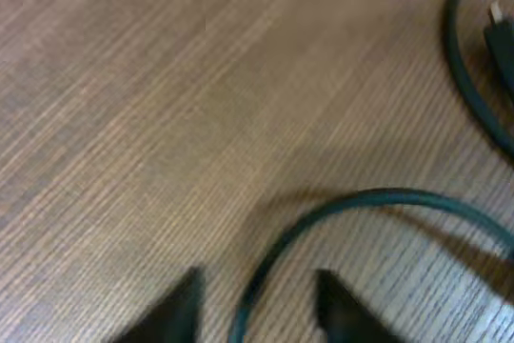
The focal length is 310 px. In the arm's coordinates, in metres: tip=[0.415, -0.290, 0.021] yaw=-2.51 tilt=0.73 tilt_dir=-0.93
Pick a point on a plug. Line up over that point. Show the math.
Plug: pixel (508, 48)
Where the gripper would land: (264, 279)
Gap right in the picture ≈ 0.103 m
Gap up in the picture ≈ 0.093 m
Picture right, in the arm's axes = (cos(yaw), sin(yaw)) = (cos(-2.51), sin(-2.51)) = (-0.807, -0.590)
Picture up, in the arm's axes = (-sin(yaw), cos(yaw)) = (0.590, -0.807)
Move = gap right × picture right + gap up × picture up = 0.103 × (-0.807, -0.590) + 0.093 × (0.590, -0.807) = (-0.028, -0.136) m
Target = tip + move = (0.415, -0.290) + (-0.028, -0.136) = (0.387, -0.426) m
Length of the move = √((-0.028)² + (-0.136)²) = 0.139 m
Lined up already (within 0.02 m)? 0.139 ≥ 0.02, so no
